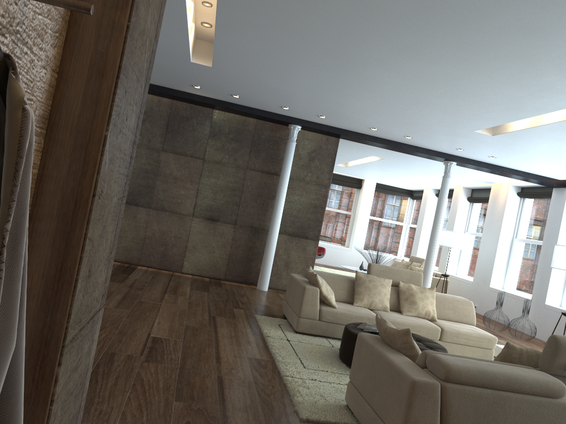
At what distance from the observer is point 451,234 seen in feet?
35.5

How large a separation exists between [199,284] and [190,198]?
1.55 metres

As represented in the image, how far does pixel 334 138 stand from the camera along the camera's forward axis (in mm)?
8844

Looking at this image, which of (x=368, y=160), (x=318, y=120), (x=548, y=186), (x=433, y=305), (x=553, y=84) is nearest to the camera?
(x=553, y=84)

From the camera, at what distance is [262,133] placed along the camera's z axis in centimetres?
863

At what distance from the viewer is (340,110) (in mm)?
7121

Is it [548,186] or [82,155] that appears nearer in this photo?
[82,155]

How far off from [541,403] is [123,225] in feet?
22.7

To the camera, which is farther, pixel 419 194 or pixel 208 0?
pixel 419 194

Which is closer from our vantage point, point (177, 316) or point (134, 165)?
point (177, 316)

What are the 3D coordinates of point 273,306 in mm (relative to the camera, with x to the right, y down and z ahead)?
(-142, 1386, 7207)

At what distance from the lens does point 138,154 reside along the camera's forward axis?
27.2 ft

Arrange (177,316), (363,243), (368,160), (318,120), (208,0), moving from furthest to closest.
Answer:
(363,243), (368,160), (318,120), (177,316), (208,0)

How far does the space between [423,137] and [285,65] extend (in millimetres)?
3238

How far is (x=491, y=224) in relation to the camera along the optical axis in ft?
37.1

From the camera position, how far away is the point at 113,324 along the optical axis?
185 inches

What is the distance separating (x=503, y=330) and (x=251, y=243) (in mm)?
5154

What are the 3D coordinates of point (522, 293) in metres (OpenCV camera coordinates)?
(5.04, 1.72, 10.30)

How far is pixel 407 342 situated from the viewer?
3.28 m

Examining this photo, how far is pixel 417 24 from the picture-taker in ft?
12.4

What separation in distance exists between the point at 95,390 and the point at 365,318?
3.43 meters

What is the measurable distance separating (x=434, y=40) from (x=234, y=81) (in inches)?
130

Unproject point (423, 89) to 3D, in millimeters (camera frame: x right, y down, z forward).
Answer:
(1534, -1341, 5344)
